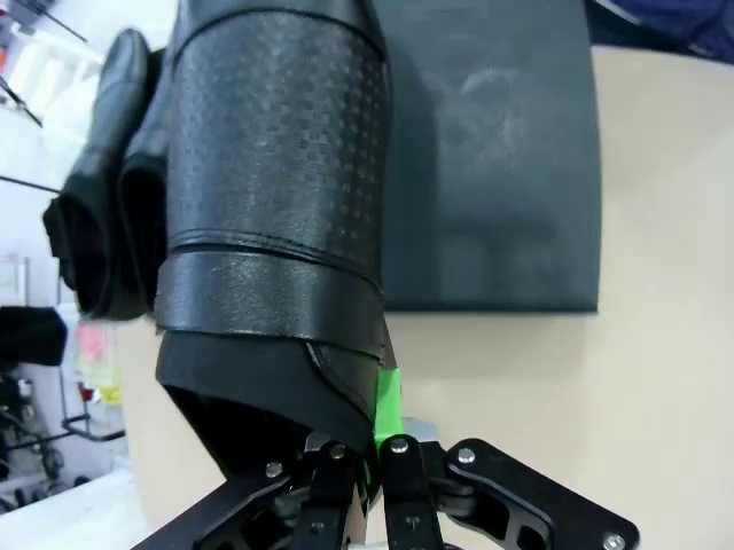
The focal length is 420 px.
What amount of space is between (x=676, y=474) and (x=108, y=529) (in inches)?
63.40

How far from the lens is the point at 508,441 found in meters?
0.348

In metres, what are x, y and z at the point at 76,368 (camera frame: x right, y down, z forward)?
(-1.258, 0.371, 1.452)

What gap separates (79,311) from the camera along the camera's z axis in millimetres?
284

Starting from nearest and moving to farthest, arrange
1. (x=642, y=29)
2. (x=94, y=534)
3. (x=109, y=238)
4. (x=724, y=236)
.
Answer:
(x=109, y=238), (x=724, y=236), (x=642, y=29), (x=94, y=534)

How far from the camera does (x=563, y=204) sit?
0.268 meters

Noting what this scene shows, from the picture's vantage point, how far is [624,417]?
0.319m

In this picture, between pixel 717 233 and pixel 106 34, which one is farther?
pixel 106 34

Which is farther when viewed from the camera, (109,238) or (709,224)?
(709,224)

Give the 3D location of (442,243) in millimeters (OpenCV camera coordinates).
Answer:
(53, -28, 295)

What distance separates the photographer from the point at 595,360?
0.329 m

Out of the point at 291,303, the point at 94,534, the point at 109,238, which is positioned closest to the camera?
the point at 291,303

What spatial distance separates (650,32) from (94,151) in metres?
0.566

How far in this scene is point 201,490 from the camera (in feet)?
1.424

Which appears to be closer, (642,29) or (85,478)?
(642,29)

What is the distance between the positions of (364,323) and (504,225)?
7.94 inches

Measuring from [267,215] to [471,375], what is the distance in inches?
11.86

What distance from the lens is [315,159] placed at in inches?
4.10

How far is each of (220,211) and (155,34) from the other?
2173 mm

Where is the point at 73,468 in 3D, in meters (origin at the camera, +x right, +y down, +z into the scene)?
(-1.637, 1.034, 1.728)

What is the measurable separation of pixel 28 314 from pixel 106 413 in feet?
2.162

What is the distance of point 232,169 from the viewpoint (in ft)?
0.328

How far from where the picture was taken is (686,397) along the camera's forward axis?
302mm
